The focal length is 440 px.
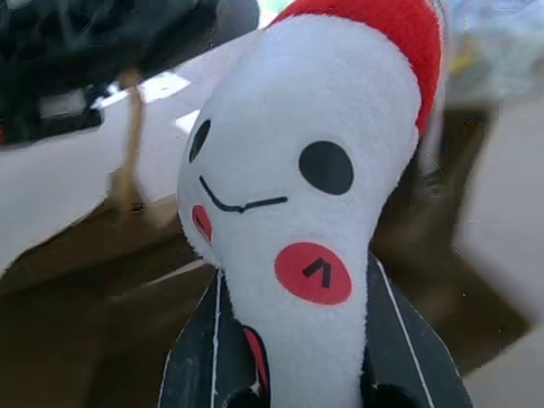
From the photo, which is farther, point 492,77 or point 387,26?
point 492,77

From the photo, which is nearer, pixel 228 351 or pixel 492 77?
pixel 228 351

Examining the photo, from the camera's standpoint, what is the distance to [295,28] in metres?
0.088

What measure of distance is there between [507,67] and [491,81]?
24 mm

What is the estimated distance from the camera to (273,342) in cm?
6.2

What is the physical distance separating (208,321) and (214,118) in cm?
3.7

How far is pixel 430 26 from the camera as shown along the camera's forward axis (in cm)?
9.1

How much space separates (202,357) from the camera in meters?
0.062

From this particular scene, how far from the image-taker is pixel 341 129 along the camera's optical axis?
75 mm

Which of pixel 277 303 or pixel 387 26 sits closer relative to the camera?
pixel 277 303

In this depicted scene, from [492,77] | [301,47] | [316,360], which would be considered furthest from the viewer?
[492,77]

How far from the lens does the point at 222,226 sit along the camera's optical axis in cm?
7.6

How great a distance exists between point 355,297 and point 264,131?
30 millimetres

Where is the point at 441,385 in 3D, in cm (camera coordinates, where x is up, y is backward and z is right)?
(-2.4, -6.0, 2.2)

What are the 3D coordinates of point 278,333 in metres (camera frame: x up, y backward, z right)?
(-0.018, -0.062, 0.001)

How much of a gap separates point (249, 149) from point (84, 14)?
100 mm

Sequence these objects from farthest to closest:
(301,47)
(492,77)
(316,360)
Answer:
(492,77)
(301,47)
(316,360)

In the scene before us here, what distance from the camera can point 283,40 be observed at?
8.7 cm

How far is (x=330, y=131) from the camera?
7.4cm

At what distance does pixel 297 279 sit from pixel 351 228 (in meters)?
0.013

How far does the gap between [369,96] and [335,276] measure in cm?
3.3

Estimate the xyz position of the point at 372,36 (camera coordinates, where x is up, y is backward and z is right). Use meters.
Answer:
(0.032, -0.085, 0.019)

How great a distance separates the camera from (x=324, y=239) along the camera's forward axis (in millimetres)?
67
